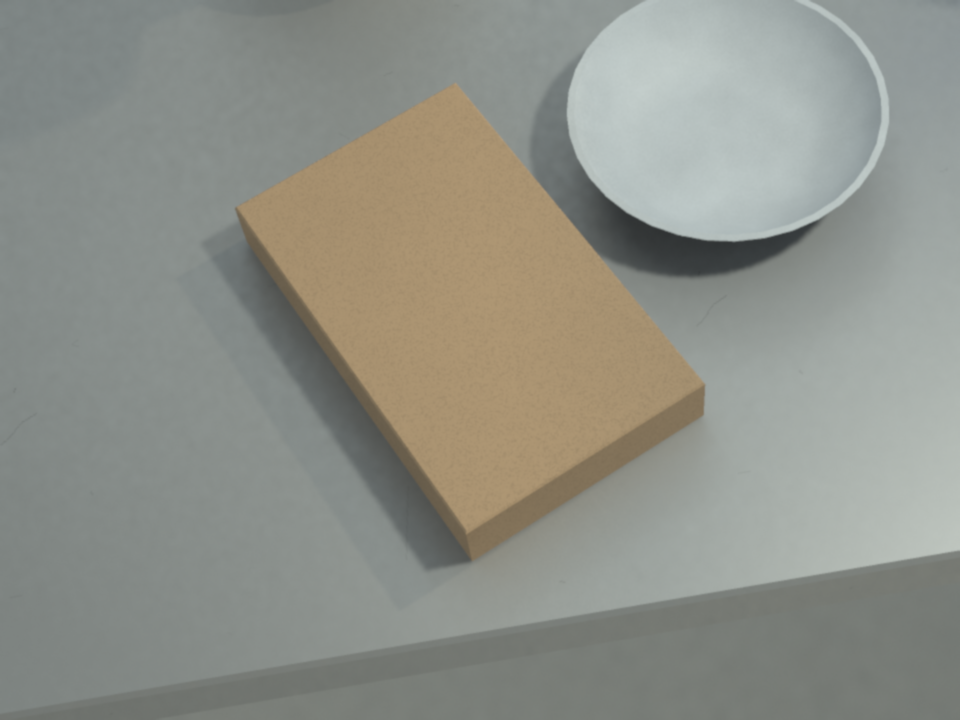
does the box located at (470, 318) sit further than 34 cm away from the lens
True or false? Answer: True
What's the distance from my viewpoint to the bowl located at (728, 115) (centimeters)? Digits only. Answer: 76.9
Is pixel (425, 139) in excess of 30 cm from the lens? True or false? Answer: True
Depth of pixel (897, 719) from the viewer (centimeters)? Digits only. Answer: 142.7
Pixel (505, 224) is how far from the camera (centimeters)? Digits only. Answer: 72.4
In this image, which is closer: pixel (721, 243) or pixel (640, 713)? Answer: pixel (721, 243)
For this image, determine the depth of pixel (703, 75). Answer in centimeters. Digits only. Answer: 78.0
